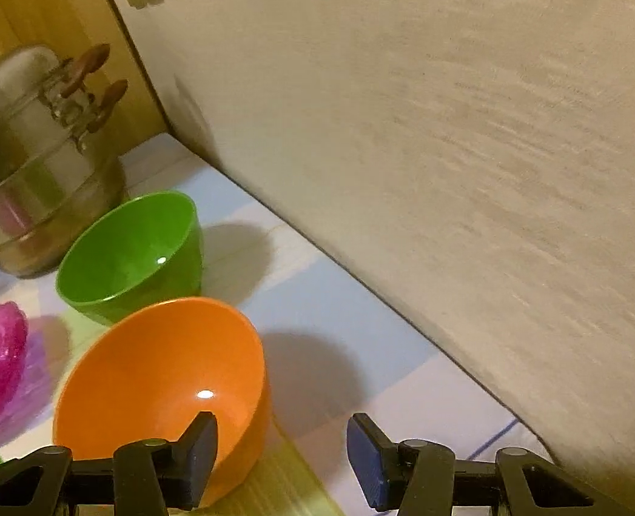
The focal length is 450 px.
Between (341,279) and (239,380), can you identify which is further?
(341,279)

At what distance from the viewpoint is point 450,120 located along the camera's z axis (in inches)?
7.77

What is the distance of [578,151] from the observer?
143 mm

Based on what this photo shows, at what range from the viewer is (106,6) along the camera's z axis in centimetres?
64.2

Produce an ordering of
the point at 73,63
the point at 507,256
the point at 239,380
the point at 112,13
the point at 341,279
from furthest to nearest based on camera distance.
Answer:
the point at 112,13, the point at 73,63, the point at 341,279, the point at 239,380, the point at 507,256

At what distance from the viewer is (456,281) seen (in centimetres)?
26.3

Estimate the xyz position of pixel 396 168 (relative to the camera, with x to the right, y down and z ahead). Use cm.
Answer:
(4.6, -5.3, 25.9)

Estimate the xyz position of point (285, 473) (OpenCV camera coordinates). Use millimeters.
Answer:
(-20, 141, 273)

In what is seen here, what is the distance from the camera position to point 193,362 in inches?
12.37

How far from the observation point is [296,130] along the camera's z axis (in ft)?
1.152

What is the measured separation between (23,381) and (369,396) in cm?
37.2

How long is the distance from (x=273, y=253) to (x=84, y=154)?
11.92 inches

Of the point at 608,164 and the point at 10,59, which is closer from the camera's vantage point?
the point at 608,164

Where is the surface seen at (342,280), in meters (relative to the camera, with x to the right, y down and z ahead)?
(0.022, 0.019, 0.394)

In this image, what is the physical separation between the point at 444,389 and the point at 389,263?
10.0cm

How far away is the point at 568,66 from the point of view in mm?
127

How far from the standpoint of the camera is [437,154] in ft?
0.720

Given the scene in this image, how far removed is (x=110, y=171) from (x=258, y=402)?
0.482 meters

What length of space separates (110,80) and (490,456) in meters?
0.795

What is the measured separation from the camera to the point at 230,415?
30.1 cm

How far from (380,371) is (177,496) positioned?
9.61 inches

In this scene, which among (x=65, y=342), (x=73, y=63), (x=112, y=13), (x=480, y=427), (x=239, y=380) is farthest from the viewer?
(x=112, y=13)

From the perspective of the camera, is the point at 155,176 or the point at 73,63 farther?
the point at 155,176
